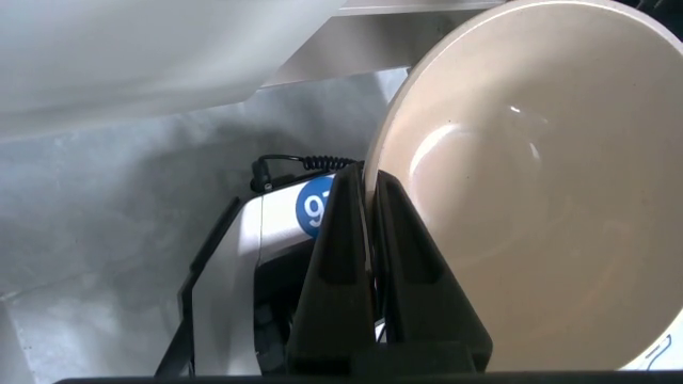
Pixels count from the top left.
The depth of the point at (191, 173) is 26.8 in.
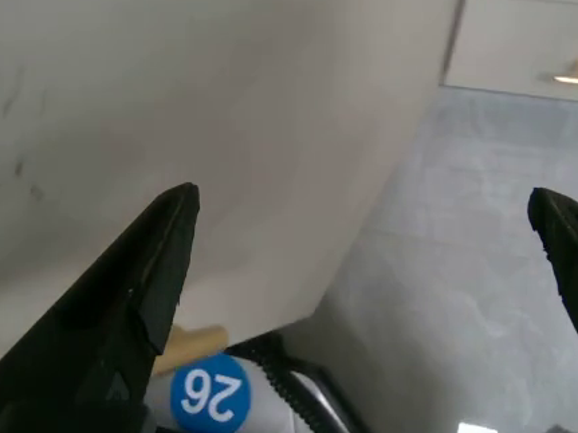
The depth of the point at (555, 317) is 25.9 in.
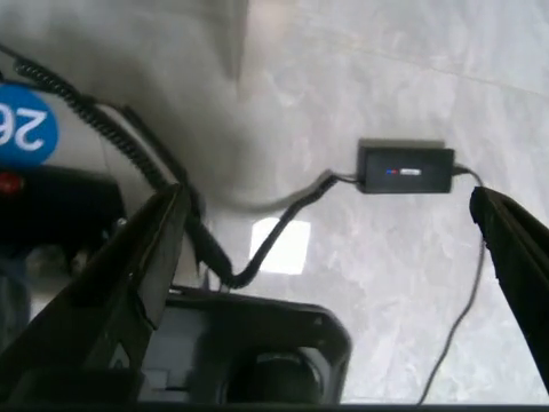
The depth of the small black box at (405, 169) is 29.5 in.
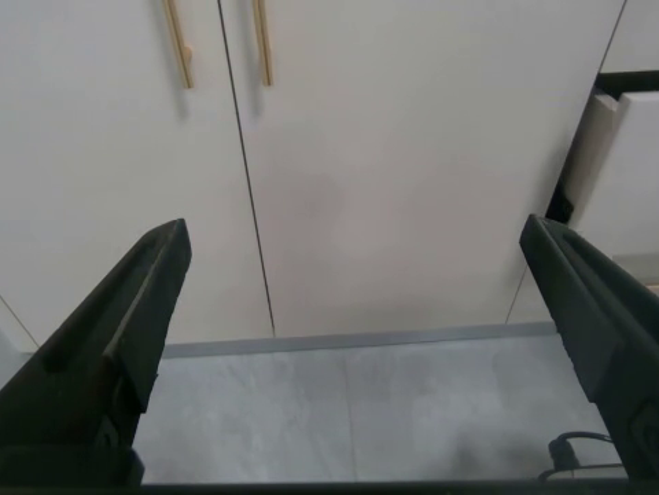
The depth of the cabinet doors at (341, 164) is 26.6 in.
